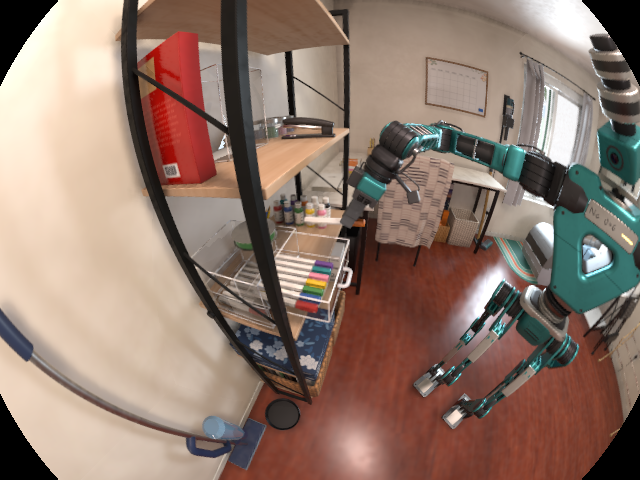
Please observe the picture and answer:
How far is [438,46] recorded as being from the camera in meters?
1.146

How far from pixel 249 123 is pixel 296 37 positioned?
0.541m

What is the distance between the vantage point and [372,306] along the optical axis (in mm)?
1439

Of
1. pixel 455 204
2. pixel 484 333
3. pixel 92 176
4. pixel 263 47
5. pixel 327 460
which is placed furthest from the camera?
pixel 455 204

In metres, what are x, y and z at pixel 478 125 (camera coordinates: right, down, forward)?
(1.531, -1.106, 1.456)

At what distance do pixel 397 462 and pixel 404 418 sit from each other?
0.260 meters

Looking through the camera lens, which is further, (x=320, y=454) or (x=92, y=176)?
(x=320, y=454)

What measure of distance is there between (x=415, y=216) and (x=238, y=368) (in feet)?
4.639

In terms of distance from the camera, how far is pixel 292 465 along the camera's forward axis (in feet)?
2.024

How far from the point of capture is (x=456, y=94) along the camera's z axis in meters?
1.366

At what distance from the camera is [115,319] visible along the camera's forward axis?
0.926ft

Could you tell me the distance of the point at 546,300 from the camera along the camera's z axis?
325 millimetres

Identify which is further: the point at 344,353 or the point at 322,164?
the point at 322,164

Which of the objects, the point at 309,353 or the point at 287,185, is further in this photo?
the point at 287,185

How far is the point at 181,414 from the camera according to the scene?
426 mm

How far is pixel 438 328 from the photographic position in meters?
1.224

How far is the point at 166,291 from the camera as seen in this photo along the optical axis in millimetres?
434

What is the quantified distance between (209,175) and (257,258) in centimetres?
15.3

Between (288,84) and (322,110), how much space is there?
843 mm

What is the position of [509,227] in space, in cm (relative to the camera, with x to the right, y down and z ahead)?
(230.9, -15.2, 188.2)

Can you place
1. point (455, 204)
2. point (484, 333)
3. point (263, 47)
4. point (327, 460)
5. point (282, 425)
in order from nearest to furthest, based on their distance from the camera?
point (263, 47), point (327, 460), point (282, 425), point (484, 333), point (455, 204)

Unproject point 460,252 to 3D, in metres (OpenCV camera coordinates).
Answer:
(1.420, 0.126, 1.839)

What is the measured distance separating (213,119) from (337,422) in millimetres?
1260
